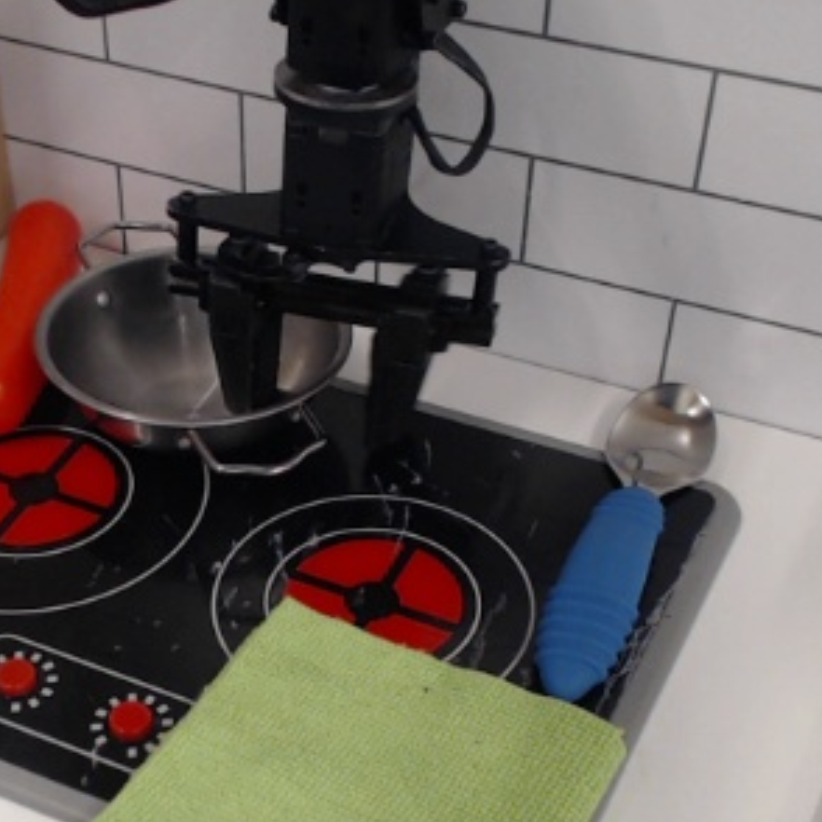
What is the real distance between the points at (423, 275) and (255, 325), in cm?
5.3
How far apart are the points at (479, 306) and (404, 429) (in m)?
0.04
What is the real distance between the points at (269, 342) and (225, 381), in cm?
2.2
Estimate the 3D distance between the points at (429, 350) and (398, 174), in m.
0.05
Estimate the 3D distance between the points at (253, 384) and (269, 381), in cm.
2.2
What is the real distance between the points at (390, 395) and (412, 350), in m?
0.02
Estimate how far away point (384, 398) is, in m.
0.51
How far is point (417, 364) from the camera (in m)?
0.50
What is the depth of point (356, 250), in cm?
48.6
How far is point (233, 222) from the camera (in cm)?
49.6
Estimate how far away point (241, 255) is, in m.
0.51
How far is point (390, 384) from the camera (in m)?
0.51
